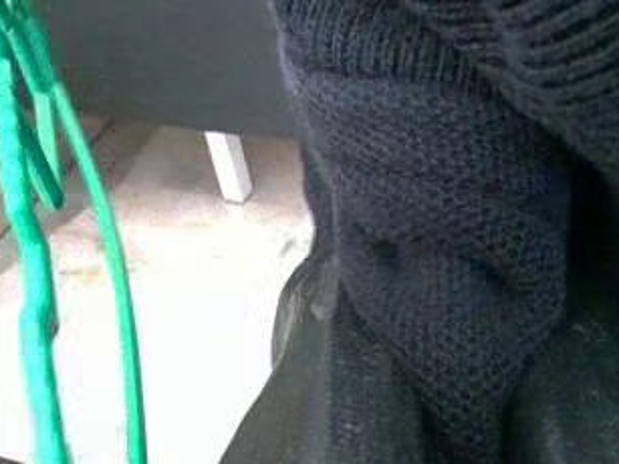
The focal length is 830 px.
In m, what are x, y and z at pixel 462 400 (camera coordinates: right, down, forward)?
(0.012, 0.013, 0.062)

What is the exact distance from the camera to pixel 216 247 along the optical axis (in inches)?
48.65

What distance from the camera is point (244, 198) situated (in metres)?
1.302

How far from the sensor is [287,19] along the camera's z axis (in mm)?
70

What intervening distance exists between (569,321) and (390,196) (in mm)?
18

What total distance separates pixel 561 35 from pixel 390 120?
0.015 m

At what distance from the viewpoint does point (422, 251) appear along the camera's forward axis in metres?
0.065

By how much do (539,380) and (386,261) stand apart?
1.5 centimetres

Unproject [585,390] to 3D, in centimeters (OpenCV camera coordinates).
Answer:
(2.1, 1.2, 6.0)

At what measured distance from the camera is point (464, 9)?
0.200 feet

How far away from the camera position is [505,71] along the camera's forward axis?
6.1cm

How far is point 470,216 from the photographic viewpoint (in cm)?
6.3

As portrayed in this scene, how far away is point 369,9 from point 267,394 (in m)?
0.033

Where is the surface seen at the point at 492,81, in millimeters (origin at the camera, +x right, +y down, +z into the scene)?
(14, -12, 62)

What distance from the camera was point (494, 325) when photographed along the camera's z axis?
63 millimetres

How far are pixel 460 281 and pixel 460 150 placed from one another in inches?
0.40

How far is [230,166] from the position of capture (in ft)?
4.051
